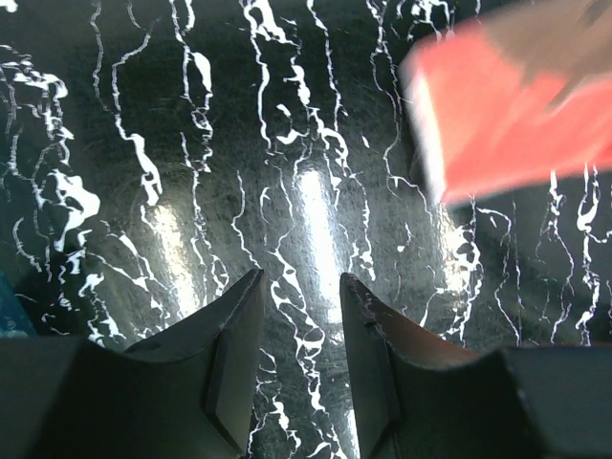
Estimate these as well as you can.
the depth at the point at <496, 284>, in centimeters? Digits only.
34.7
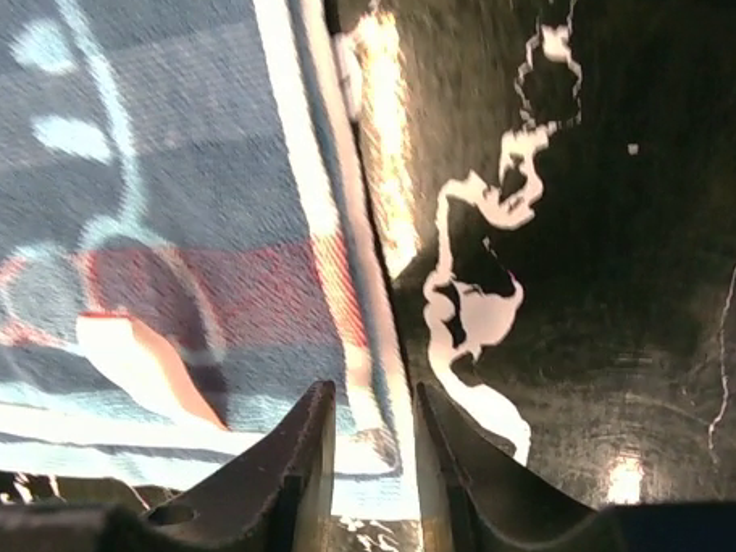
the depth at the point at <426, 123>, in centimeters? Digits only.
13.2
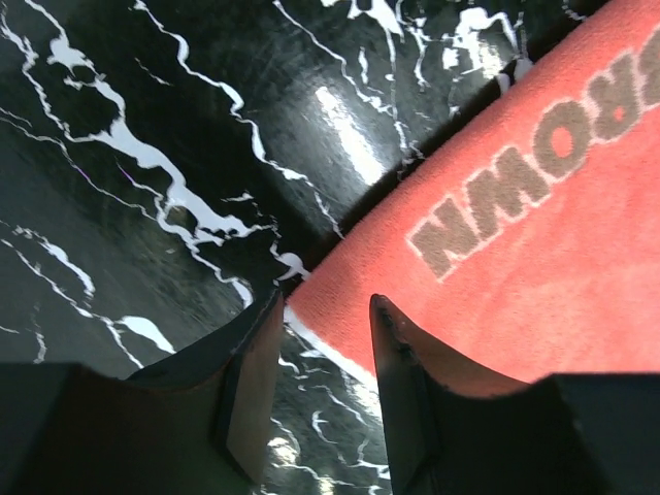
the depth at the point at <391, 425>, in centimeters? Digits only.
9.5
